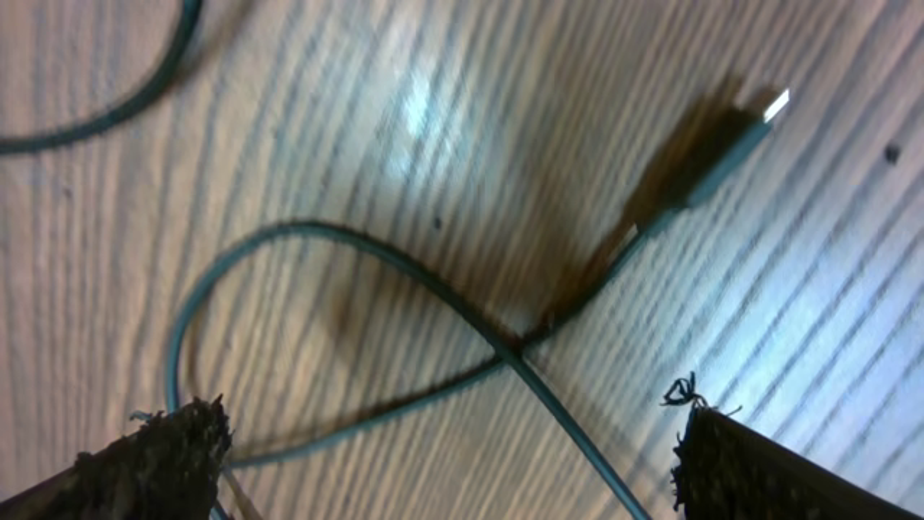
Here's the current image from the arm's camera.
I'm about to grab the black USB plug at <724, 149>. How wide is it? I need it in meters. Number only.
Answer: 0.011
